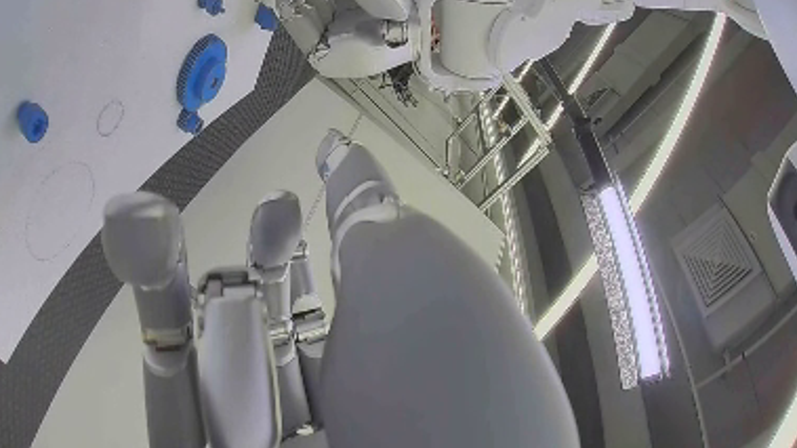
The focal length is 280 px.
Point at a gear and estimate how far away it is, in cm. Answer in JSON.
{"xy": [202, 76], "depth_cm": 21.7}
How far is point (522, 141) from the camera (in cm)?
302.4
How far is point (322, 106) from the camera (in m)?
1.190
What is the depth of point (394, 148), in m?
1.215
